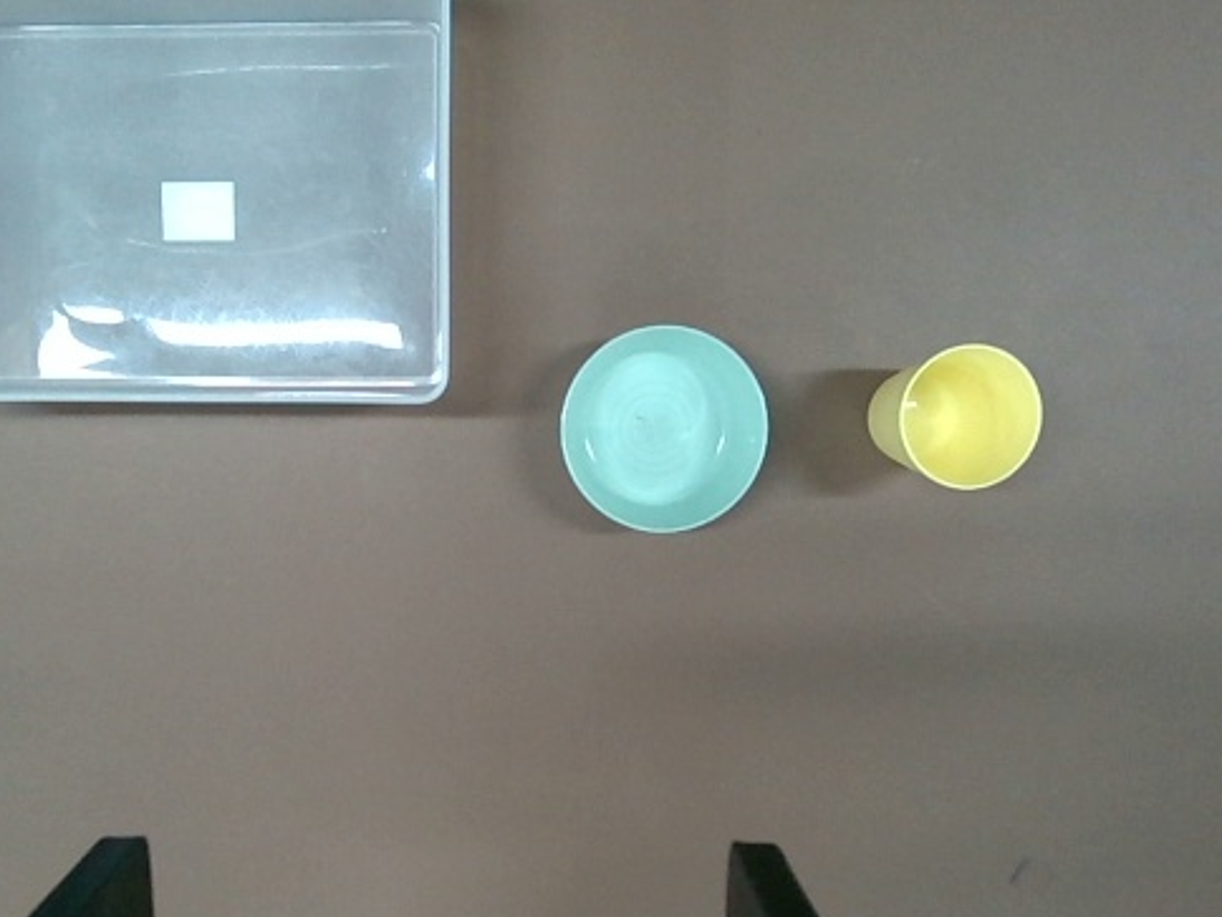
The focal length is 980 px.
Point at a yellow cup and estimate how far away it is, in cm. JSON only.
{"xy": [955, 418], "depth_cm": 58.5}
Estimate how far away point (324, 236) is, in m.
0.60
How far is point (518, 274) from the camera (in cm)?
60.1
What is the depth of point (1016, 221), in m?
0.59
